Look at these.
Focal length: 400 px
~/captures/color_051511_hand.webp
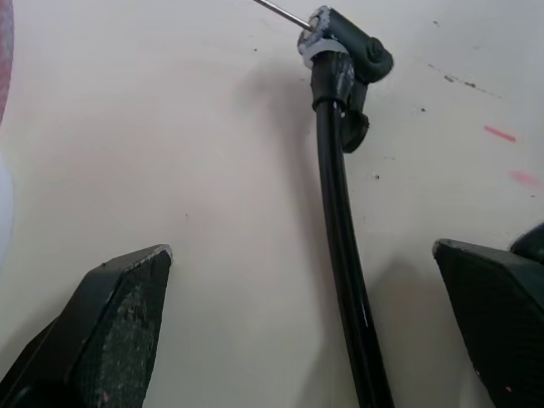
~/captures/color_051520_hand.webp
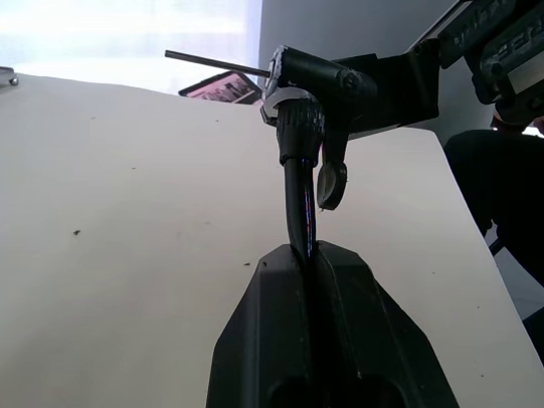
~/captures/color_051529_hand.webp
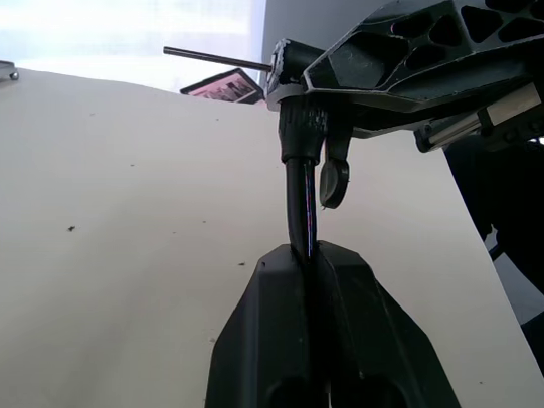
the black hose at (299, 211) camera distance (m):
0.10
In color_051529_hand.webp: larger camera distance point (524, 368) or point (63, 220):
point (63, 220)
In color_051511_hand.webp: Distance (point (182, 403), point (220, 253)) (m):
0.04
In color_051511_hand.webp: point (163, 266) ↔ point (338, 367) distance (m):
0.05
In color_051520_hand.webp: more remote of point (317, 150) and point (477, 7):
point (477, 7)
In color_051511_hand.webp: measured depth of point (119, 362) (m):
0.07
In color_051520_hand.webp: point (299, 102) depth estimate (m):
0.11
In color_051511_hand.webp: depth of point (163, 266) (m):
0.10
